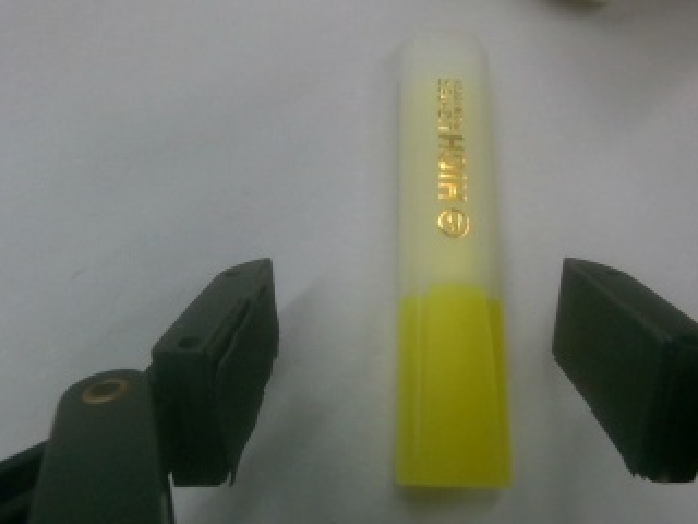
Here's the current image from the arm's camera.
Along the camera's viewing axis, point (249,348) is 3 in out.
In this image, the depth of the yellow plastic highlighter pen at (452,271) is roughly 4 in.
Measured in 3D, the distance from point (404,212) to point (123,73) is 4 in.
Of point (81,341) and point (7,38), the one nearer the lens is point (81,341).
The distance between the lens and point (123,73) is 6 in.
